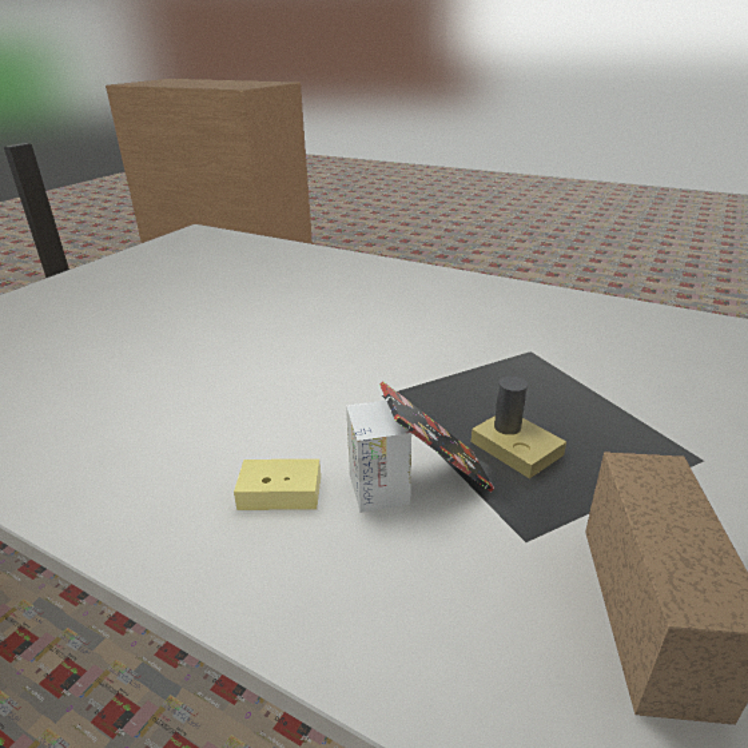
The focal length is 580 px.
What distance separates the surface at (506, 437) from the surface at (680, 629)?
312 mm.
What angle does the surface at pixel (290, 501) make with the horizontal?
90 deg.
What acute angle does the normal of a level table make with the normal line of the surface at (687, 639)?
90 deg.
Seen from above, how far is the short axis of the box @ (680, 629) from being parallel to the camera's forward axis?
84 deg.
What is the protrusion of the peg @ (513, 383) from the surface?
60 mm.
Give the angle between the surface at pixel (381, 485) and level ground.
90 deg.
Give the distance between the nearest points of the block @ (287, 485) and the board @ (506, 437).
181 mm.
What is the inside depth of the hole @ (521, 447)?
3 mm.
